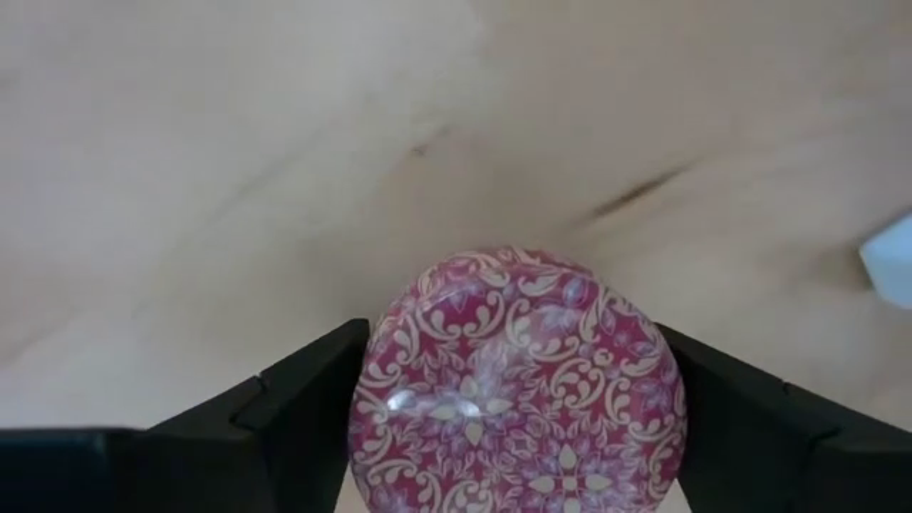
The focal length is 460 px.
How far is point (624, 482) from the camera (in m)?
0.080
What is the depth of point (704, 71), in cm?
10.7
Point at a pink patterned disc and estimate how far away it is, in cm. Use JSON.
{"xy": [517, 406], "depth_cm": 7.8}
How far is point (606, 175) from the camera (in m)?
0.110
